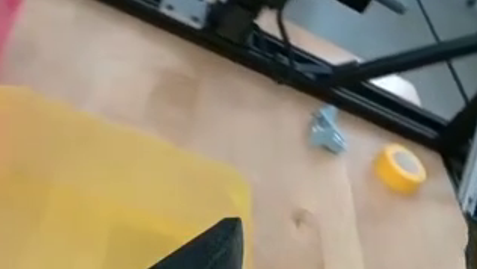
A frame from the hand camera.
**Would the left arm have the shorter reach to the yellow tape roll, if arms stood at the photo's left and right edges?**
no

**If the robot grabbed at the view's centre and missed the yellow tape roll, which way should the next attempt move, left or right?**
right

